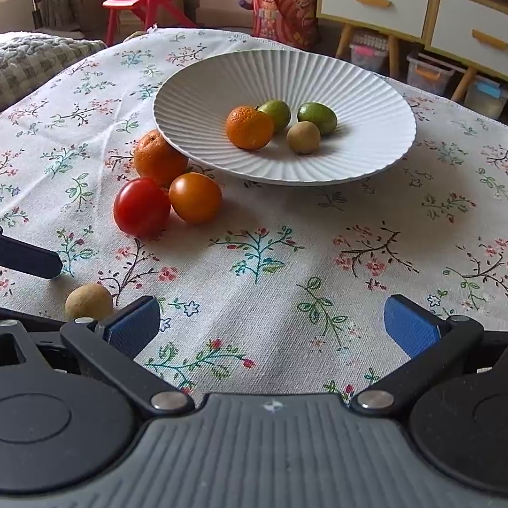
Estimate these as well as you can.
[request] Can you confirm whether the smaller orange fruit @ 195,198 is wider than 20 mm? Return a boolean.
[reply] true
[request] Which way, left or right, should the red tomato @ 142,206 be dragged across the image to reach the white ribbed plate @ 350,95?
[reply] right
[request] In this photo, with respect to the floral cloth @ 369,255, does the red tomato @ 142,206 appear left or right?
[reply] left
